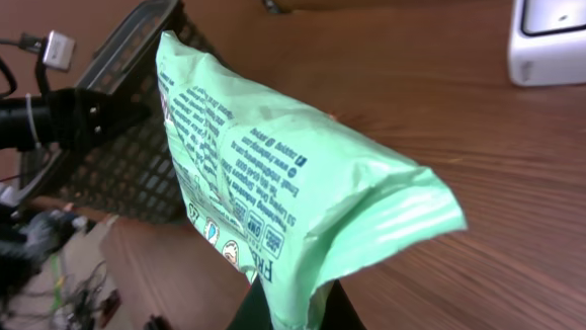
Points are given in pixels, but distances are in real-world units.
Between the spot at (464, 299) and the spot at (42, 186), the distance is 23.8 inches.
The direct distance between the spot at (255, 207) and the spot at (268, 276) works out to 0.6 inches.
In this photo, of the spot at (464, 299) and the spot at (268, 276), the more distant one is the spot at (464, 299).
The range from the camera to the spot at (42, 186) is 20.1 inches.
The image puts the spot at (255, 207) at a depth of 2.8 inches.
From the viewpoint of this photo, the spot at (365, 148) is 2.6 inches away.
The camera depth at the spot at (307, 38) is 30.7 inches.
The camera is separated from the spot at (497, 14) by 19.5 inches.
